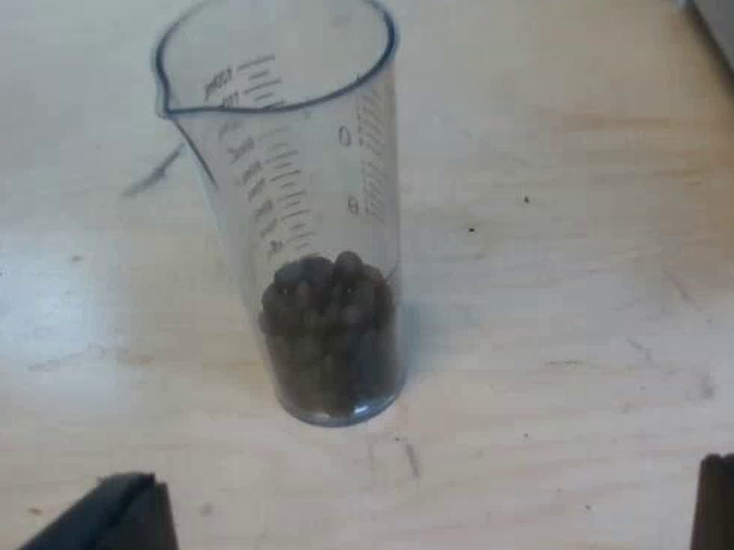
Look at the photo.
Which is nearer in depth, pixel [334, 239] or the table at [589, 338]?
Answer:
pixel [334, 239]
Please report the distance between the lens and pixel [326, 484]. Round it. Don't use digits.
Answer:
twenty-five centimetres
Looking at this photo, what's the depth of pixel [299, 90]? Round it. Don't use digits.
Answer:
twenty-four centimetres
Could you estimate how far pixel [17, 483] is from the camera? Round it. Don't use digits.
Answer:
twenty-six centimetres
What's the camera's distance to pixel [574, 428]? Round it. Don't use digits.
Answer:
twenty-six centimetres
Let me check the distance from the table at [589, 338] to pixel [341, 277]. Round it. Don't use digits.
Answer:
ten centimetres
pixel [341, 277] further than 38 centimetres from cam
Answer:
no
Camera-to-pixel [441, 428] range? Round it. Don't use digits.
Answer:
twenty-six centimetres
